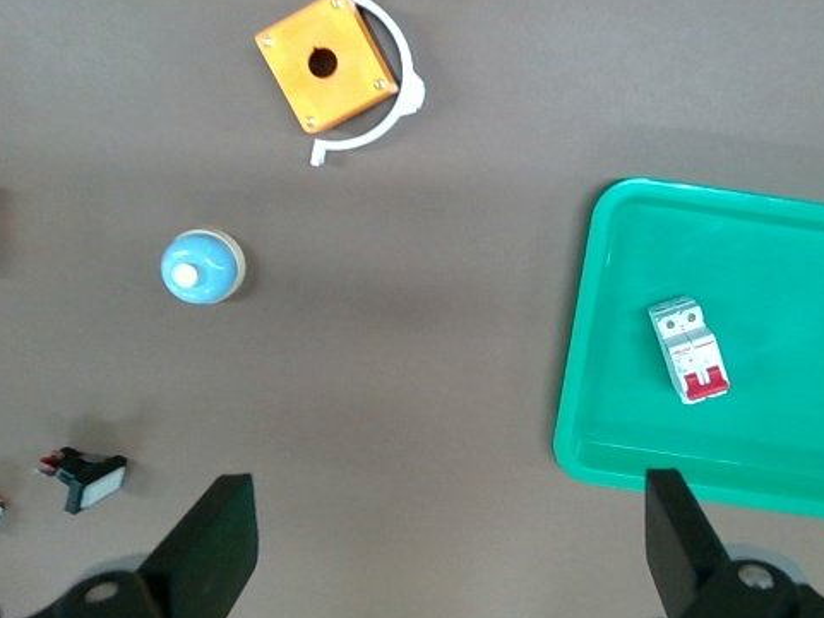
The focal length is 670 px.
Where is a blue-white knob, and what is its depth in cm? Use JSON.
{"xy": [203, 261], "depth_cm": 52.6}
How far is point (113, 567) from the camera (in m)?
0.62
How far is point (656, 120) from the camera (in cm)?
52.8
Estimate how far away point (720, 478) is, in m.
0.56
